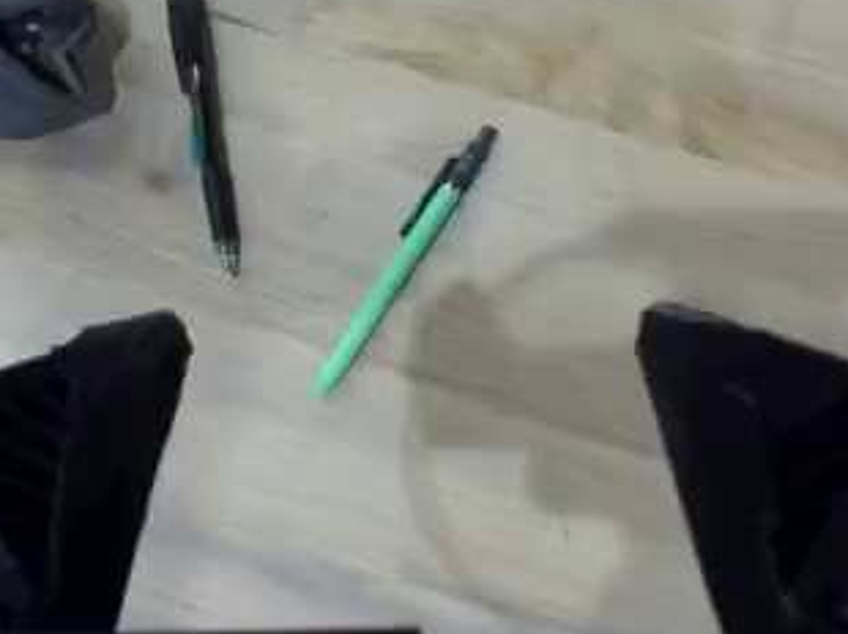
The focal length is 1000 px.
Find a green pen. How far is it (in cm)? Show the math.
Location: (458, 173)
Edge pixels: (314, 389), (489, 127)
Size in the image = √((489 - 314)² + (389 - 127)²) = 315 px
Actual size ≈ 14.4 cm
Depth = focal length × actual size / size in the image = 1000 × 14.4 / 315 = 45.7 cm
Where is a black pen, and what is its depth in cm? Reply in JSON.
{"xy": [190, 23], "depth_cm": 46.7}
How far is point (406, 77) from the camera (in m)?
0.46
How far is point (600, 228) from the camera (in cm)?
45.0
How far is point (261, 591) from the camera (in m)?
0.47
